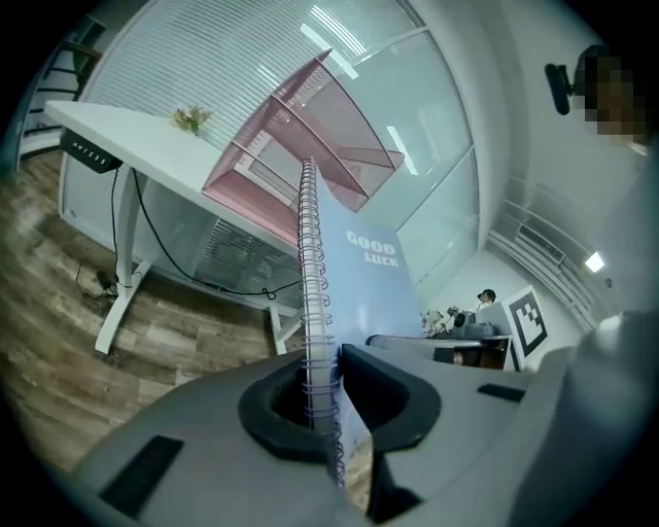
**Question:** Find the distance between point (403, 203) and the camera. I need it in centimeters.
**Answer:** 106.3 cm.

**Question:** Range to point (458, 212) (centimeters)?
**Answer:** 140.9 cm.

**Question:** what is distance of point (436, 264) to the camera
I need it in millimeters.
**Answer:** 1830 mm.

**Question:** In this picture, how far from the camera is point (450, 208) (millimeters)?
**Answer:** 1316 mm.

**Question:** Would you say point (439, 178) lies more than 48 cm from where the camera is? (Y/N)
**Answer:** Y.

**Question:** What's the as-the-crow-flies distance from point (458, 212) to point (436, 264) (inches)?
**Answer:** 28.1 in.

